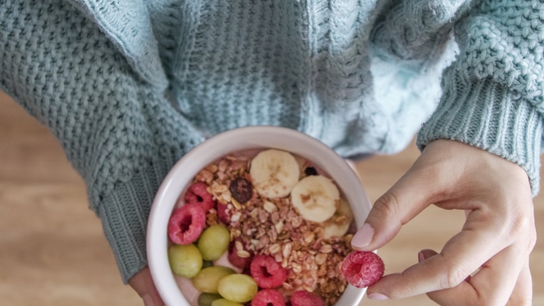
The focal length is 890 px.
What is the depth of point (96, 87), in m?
0.499
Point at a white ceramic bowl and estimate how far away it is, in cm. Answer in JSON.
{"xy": [179, 189], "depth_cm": 51.4}
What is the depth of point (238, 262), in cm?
52.4
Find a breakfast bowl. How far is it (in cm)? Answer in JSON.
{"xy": [257, 240], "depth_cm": 52.1}
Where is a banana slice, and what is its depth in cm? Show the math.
Pixel: (274, 173)
Edges: (250, 162), (297, 182)
Apparent size = √((297 - 250)² + (182 - 162)²) = 51 px
Actual size ≈ 3.0 cm
Distance from the camera = focal length · actual size / apparent size = 890 · 3.0 / 51 = 52.4 cm
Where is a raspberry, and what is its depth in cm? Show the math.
Pixel: (363, 268)
Edges: (340, 268), (384, 268)
Apparent size = 384 - 340 = 44 px
Actual size ≈ 2.4 cm
Distance from the camera = focal length · actual size / apparent size = 890 · 2.4 / 44 = 48.5 cm
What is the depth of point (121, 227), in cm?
51.5
